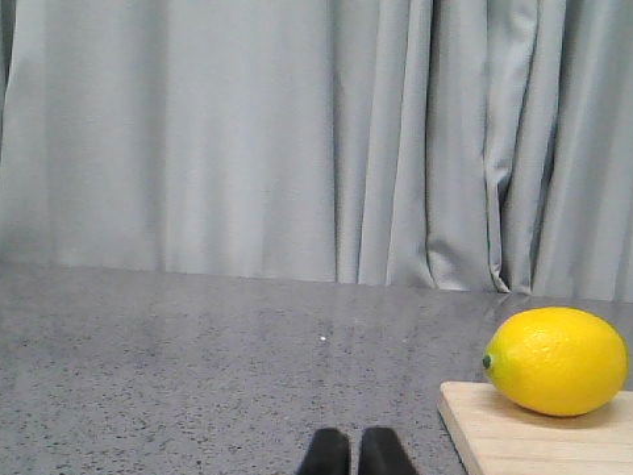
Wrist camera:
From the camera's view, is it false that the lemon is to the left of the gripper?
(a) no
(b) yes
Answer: (b) yes
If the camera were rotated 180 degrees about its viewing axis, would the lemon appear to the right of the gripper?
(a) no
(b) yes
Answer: (a) no
